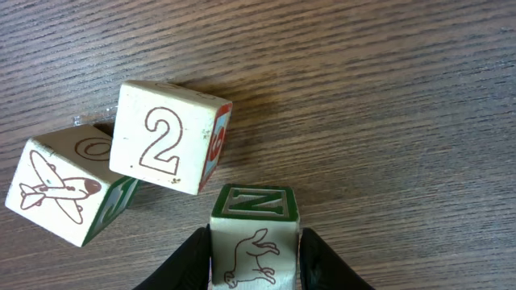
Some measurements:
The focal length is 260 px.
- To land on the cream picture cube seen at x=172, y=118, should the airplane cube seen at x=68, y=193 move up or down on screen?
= up
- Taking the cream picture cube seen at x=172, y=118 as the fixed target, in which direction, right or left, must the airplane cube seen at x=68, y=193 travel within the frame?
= right
